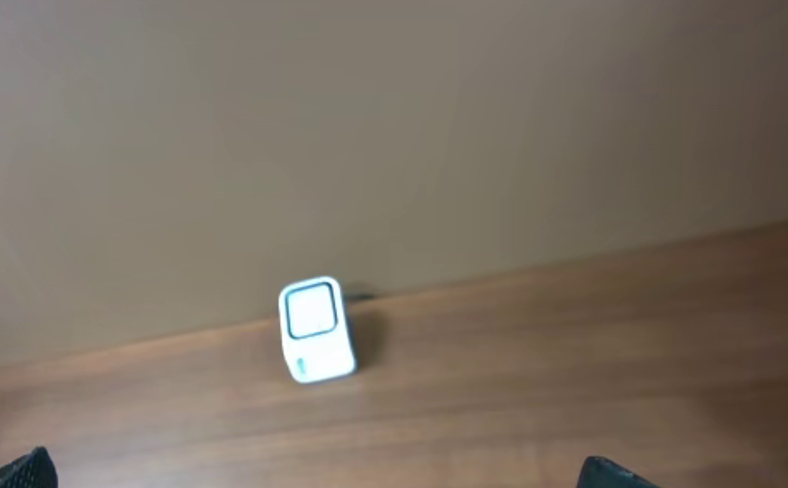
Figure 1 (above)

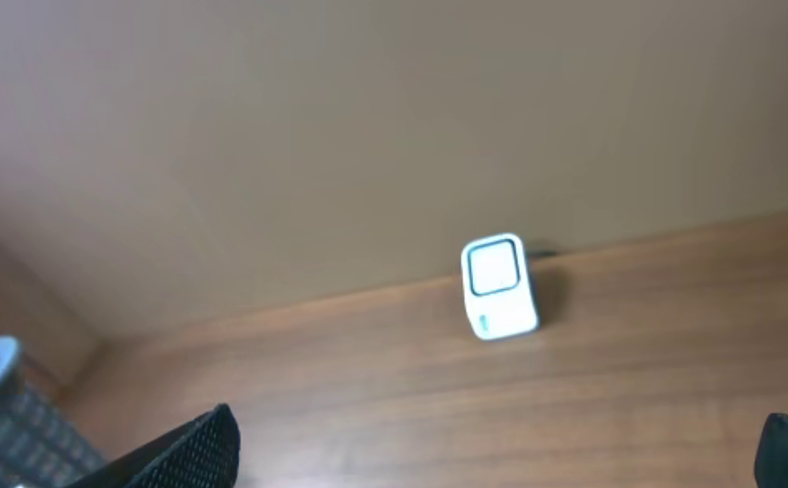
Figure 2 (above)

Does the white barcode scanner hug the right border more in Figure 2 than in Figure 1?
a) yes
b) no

a

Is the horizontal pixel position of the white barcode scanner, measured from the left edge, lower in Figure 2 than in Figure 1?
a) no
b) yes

a

